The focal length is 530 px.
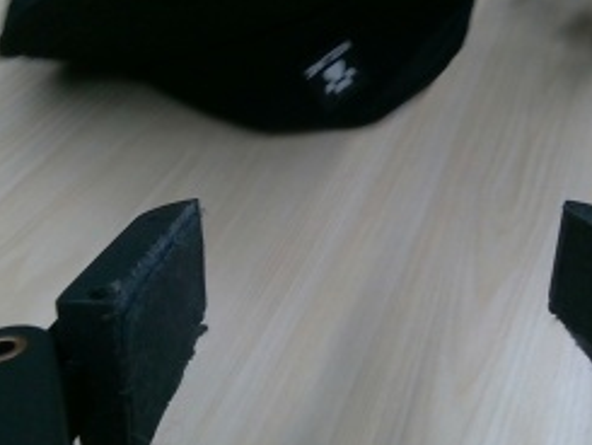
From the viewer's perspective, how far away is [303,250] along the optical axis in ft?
0.782

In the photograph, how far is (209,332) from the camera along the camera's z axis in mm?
216

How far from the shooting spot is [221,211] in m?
0.251

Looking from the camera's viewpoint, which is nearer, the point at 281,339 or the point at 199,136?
the point at 281,339

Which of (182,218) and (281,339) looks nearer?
(182,218)

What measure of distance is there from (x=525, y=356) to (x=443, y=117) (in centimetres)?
13.9

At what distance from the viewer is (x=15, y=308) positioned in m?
0.224

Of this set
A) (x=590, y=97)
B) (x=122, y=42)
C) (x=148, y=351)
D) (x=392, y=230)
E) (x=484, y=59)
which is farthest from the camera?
(x=484, y=59)

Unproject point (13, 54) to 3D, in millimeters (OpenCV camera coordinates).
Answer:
(-145, -87, 276)

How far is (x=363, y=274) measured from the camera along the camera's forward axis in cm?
23.1

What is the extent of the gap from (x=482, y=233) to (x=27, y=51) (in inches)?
9.69

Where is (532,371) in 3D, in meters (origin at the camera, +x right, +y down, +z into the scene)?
(0.094, 0.059, 0.204)

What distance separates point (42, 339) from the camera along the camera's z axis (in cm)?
7.0

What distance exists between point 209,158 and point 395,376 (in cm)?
14.1

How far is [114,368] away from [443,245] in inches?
7.52

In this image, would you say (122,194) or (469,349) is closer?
(469,349)

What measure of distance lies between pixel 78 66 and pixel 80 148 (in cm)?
6.9

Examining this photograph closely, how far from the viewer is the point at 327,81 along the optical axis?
0.882 ft

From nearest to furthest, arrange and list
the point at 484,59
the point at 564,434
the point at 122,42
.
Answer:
1. the point at 564,434
2. the point at 122,42
3. the point at 484,59

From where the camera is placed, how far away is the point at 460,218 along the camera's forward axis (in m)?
0.247

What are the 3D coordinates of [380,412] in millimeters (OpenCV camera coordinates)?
(32, 71, 196)

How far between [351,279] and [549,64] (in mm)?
203

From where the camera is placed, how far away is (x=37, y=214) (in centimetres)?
25.1
